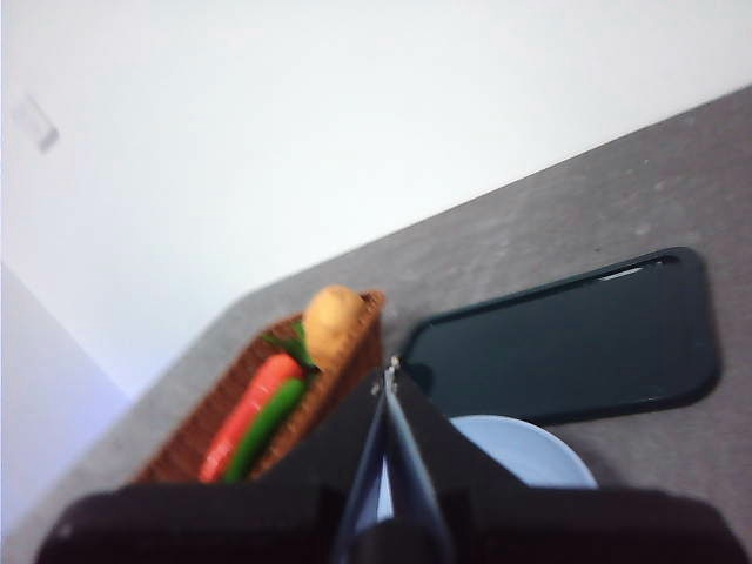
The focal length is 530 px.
Where in the image do you see the red-orange carrot, and how far from the camera (in centimeters)? Write 'not visible' for anything that's not in the picture.
=> x=247, y=411, 51 centimetres
How far the fingers are from the pepper at x=266, y=427? No need to be exact. Write 'not visible' for anything that's not in the picture.
=> 38 centimetres.
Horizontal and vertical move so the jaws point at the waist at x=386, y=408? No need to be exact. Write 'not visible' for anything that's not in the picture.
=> not visible
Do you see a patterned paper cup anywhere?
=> No.
Point to any tray. Write 'not visible' for anything that's not in the picture.
=> x=565, y=347
